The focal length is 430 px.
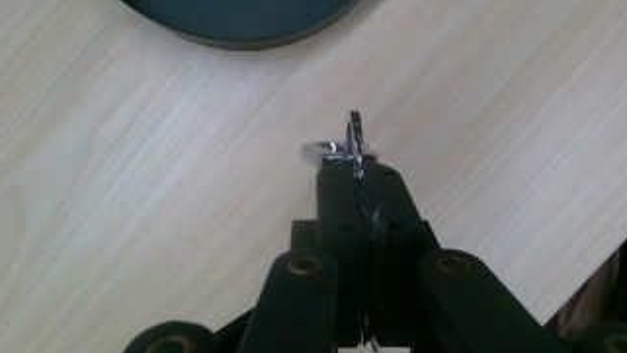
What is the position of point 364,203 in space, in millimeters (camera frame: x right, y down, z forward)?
(11, 6, 95)

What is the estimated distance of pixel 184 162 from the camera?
20.8cm

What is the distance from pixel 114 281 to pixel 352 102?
151mm

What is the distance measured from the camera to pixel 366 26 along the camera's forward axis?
0.203 meters

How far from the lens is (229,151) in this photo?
0.208 meters

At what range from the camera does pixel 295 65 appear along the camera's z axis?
204 millimetres

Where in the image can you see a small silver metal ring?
(354, 145)

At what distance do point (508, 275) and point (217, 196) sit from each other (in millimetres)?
159

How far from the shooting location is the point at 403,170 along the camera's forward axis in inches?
8.48

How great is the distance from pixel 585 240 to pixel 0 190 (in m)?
0.300

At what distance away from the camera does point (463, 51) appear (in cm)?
20.8

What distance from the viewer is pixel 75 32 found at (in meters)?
0.194

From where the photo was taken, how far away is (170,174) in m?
0.208

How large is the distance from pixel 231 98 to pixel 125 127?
0.172 ft

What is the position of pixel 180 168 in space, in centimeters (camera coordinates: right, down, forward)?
(-6.5, -0.4, 20.8)

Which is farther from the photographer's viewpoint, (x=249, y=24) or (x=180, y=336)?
(x=249, y=24)

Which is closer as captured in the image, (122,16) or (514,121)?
(122,16)
